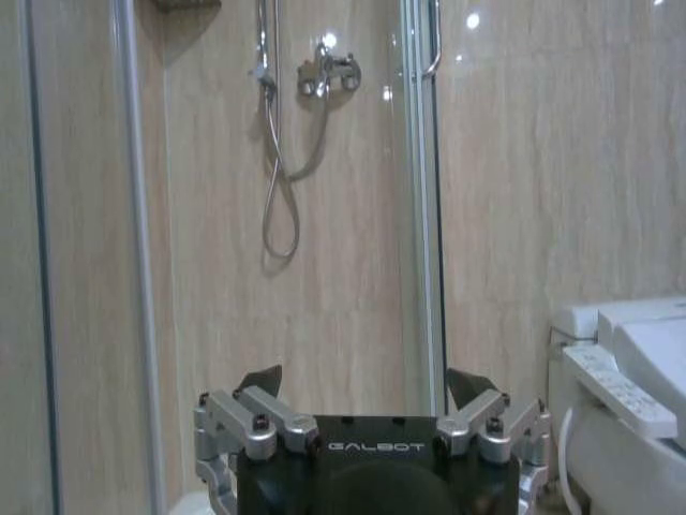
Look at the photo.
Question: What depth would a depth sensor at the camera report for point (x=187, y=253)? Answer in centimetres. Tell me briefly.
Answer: Estimated at 121 cm.

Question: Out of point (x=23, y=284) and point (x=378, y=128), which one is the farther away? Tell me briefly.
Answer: Point (x=378, y=128) lies farther out.

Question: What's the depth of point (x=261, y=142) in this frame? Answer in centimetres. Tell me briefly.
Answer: I'd estimate 120 cm.

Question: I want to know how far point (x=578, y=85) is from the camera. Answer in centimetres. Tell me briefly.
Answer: Its depth is about 114 cm.

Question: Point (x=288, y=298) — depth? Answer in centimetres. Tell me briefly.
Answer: 119 cm.

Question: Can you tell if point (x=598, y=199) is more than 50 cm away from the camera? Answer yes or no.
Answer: yes

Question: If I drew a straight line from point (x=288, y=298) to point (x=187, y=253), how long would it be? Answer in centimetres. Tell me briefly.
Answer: Estimated: 37 cm.

